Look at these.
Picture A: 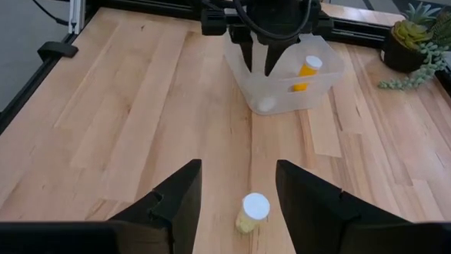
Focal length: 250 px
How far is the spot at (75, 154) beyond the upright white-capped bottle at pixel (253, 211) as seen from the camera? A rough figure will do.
It's 0.07 metres deeper.
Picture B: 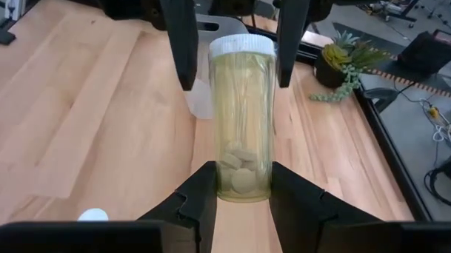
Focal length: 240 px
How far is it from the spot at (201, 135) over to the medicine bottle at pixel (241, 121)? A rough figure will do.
~0.29 metres
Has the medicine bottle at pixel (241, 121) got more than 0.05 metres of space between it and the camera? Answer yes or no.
Yes.
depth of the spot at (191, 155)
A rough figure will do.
Somewhere near 0.36 metres.
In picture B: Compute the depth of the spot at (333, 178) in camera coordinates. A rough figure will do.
About 0.41 metres from the camera.
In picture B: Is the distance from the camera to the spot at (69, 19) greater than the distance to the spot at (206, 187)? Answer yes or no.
Yes.
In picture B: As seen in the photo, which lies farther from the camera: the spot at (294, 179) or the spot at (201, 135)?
The spot at (201, 135) is farther.
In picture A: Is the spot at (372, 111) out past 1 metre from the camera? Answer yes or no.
No.
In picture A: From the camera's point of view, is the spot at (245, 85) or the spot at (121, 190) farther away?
The more distant is the spot at (245, 85).
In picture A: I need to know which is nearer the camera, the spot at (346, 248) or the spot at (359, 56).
The spot at (346, 248), it seems.
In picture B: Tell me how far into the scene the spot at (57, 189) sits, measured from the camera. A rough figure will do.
I'd estimate 0.27 metres.
